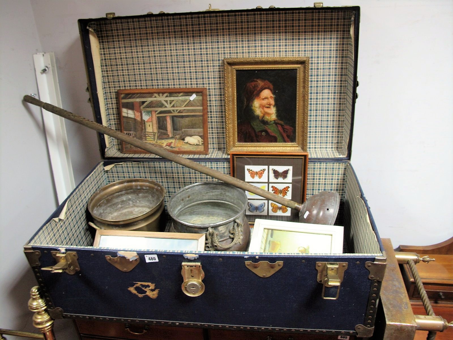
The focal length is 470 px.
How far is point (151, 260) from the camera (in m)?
1.131
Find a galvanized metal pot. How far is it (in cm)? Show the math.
Pixel: (212, 214)
Edge pixels: (172, 195), (249, 233)
Size in the image = √((249 − 172)² + (233 − 195)²) = 86 px
Real size ≈ 26.6 cm
Depth = focal length × real size ÷ size in the image = 470 × 26.6 ÷ 86 = 145.4 cm
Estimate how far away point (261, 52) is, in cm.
138.8
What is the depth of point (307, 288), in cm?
112.4
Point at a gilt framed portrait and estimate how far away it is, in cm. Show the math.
Pixel: (267, 104)
Edge pixels: (266, 150), (267, 58)
Size in the image = √((267 − 266)² + (150 − 58)²) = 92 px
Real size ≈ 27.8 cm
Depth = focal length × real size ÷ size in the image = 470 × 27.8 ÷ 92 = 142.0 cm
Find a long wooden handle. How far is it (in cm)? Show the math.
Pixel: (162, 153)
Edge pixels: (23, 97), (300, 208)
Size in the image = √((300 − 23)² + (208 − 97)²) = 298 px
Real size ≈ 87.7 cm
Depth = focal length × real size ÷ size in the image = 470 × 87.7 ÷ 298 = 138.3 cm
